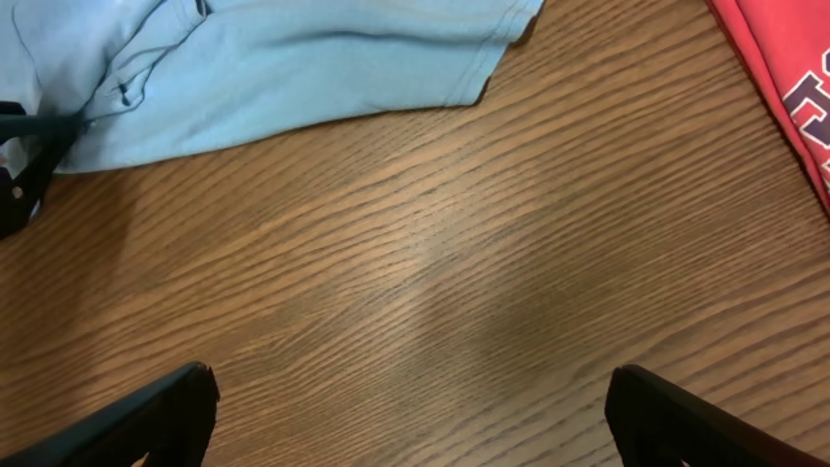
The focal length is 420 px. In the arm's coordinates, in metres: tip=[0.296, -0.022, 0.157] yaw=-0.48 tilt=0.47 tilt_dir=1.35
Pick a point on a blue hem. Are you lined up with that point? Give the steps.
Blue hem: pixel (298, 64)
Spot straight below the gripper: (447, 295)
Offset right in the image ≈ -0.099 m
Offset up in the image ≈ 0.151 m
Image right, in the arm's axes = (cos(yaw), sin(yaw)) = (cos(-0.48), sin(-0.48)) = (0.887, -0.462)
Image up, in the arm's axes = (-sin(yaw), cos(yaw)) = (0.462, 0.887)
Move = offset right × image right + offset up × image up = -0.099 × (0.887, -0.462) + 0.151 × (0.462, 0.887) = (-0.018, 0.180) m
Target = tip + move = (0.296, -0.022) + (-0.018, 0.180) = (0.278, 0.158) m
Distance to move = √((-0.018)² + 0.180²) = 0.181 m
Lined up (within 0.02 m)? 0.181 ≥ 0.02, so no
